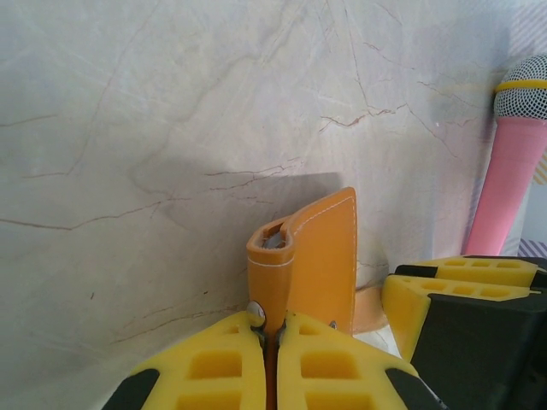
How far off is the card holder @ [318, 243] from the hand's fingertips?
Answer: approximately 3.5 centimetres
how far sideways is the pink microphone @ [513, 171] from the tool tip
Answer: right 18.4 centimetres
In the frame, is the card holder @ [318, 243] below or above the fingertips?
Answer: above
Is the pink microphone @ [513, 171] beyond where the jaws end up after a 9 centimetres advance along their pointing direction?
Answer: yes
